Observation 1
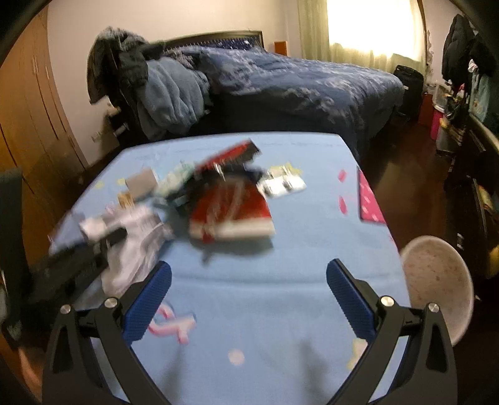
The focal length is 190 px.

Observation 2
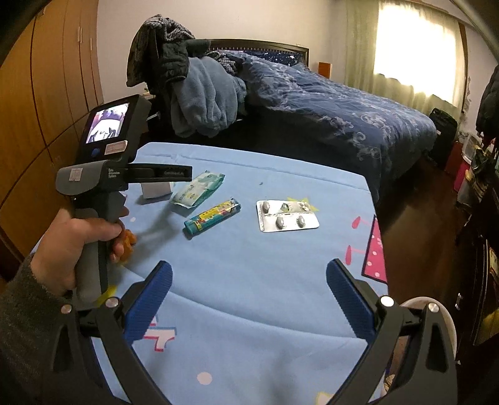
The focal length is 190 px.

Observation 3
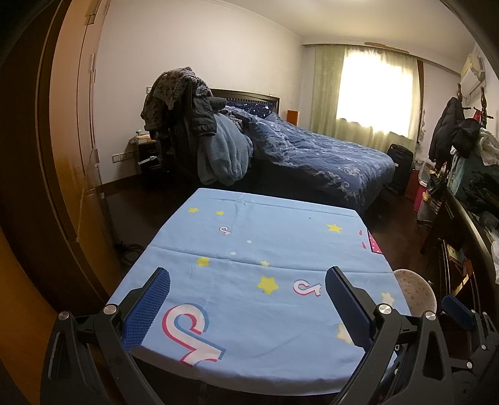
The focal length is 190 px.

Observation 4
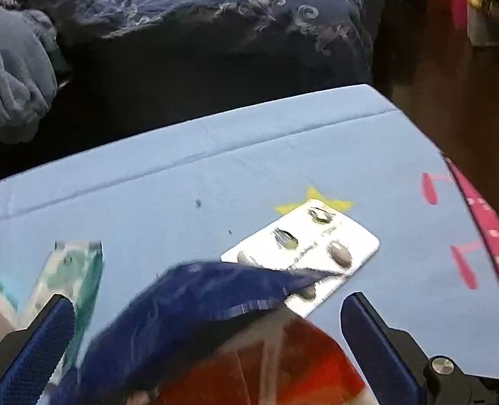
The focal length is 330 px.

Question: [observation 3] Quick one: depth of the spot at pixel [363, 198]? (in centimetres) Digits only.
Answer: 83.2

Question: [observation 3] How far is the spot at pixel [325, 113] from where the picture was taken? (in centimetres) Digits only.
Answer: 303.6

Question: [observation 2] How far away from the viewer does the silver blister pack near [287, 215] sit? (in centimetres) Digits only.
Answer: 26.3

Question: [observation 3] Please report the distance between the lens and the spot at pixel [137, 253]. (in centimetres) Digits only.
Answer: 108.0

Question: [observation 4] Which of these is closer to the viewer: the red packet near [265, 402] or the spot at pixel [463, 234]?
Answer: red packet near [265, 402]

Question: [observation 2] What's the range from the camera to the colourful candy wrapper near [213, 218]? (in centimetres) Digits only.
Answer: 24.6

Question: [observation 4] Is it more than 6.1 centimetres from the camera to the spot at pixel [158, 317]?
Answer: Yes

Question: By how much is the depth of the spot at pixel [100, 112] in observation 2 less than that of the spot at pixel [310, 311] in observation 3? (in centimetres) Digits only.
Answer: 12.6

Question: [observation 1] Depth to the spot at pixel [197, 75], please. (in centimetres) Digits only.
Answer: 70.0

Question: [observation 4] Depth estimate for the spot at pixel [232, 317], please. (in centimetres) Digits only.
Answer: 10.0

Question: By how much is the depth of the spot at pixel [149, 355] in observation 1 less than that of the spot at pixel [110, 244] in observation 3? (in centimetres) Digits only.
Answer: 56.1

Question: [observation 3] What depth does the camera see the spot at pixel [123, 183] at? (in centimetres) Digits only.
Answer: 190.5

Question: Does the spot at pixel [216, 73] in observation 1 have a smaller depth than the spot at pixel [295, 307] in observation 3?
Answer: No

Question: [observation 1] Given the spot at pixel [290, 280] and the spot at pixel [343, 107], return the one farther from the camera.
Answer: spot at pixel [343, 107]

